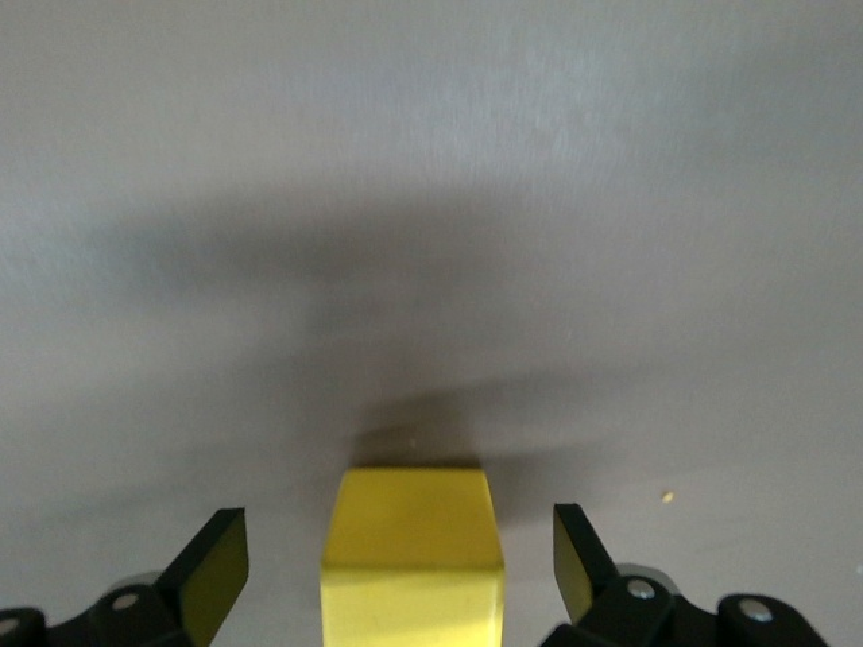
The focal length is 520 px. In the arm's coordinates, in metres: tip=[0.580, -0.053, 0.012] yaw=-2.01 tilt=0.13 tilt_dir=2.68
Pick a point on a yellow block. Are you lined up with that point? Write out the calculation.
Yellow block: pixel (411, 556)
Going straight down, the gripper lands at: (400, 515)
Gap right in the picture ≈ 0.005 m
Gap up in the picture ≈ 0.002 m
Picture right, in the arm's axes = (cos(yaw), sin(yaw)) = (cos(-2.01), sin(-2.01)) = (-0.425, -0.905)
Picture up, in the arm's axes = (-sin(yaw), cos(yaw)) = (0.905, -0.425)
Move = gap right · picture right + gap up · picture up = 0.005 · (-0.425, -0.905) + 0.002 · (0.905, -0.425) = (0.000, -0.005) m
New position = tip + move = (0.580, -0.053) + (0.000, -0.005) = (0.580, -0.058) m
Length of the move = √(0.000² + (-0.005)²) = 0.005 m
Lined up (within 0.02 m)? 0.005 < 0.02, so yes
